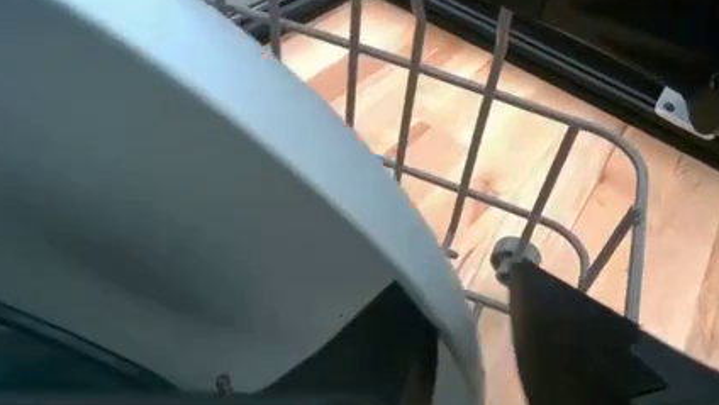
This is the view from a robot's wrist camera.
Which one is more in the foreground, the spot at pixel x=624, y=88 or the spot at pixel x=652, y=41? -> the spot at pixel x=652, y=41
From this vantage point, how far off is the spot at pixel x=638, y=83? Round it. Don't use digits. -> forty-four centimetres
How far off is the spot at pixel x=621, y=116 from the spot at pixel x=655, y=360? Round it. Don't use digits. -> forty-two centimetres
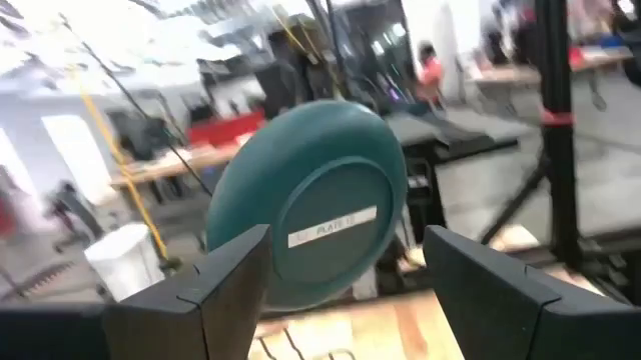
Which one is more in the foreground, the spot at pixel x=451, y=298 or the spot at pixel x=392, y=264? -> the spot at pixel x=451, y=298
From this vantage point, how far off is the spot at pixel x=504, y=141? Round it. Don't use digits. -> one hundred fourteen centimetres
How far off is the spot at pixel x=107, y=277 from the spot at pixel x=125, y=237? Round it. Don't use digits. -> twenty-nine centimetres
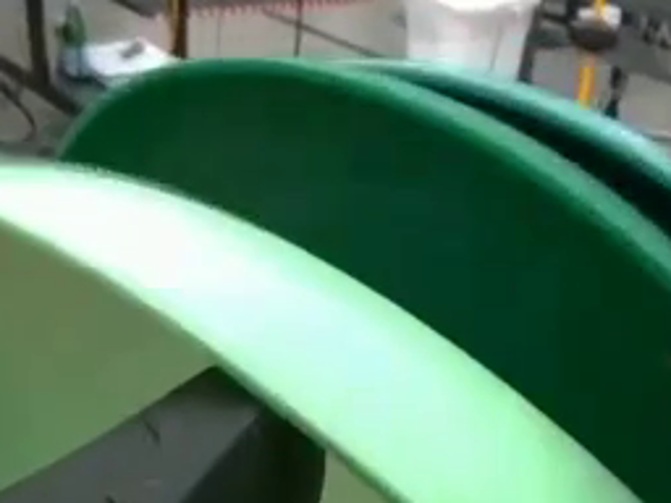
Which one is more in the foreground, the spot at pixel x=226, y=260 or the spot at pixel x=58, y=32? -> the spot at pixel x=226, y=260
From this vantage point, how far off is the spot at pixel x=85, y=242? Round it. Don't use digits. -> ten centimetres
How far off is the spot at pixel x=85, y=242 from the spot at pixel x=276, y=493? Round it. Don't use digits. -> four centimetres
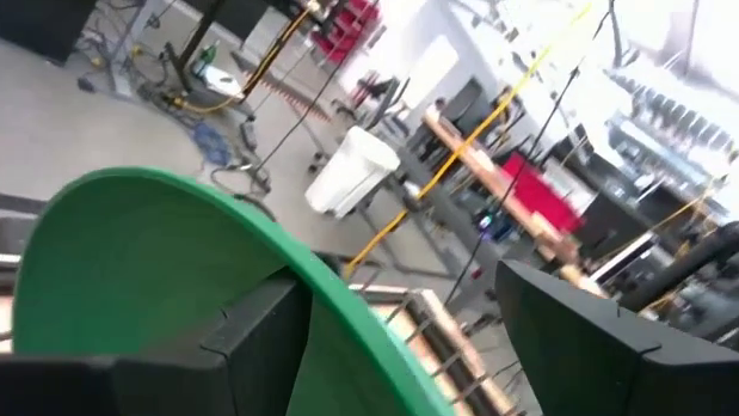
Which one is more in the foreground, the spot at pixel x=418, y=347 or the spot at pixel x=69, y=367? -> the spot at pixel x=69, y=367
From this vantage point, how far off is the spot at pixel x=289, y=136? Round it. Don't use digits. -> three hundred forty-six centimetres
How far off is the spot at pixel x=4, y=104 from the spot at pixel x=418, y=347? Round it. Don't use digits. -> one hundred eighty-nine centimetres
